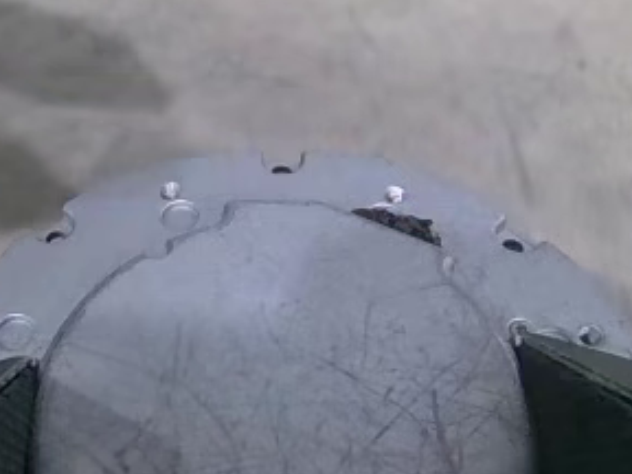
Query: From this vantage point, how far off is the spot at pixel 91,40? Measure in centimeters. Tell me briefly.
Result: Maybe 24.3 cm.
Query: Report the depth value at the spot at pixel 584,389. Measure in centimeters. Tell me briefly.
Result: I'd estimate 9.0 cm.
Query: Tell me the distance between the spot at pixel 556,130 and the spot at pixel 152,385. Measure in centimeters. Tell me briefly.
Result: Around 13.9 cm, point to point.
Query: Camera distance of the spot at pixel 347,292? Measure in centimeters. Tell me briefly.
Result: Maybe 10.9 cm.
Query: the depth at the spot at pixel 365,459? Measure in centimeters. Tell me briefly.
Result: 9.5 cm.
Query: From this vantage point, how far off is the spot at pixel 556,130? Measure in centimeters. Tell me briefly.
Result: 21.0 cm, roughly.
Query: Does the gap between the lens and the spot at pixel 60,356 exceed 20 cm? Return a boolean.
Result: false
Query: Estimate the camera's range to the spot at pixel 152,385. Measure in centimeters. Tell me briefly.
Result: Approximately 9.9 cm.
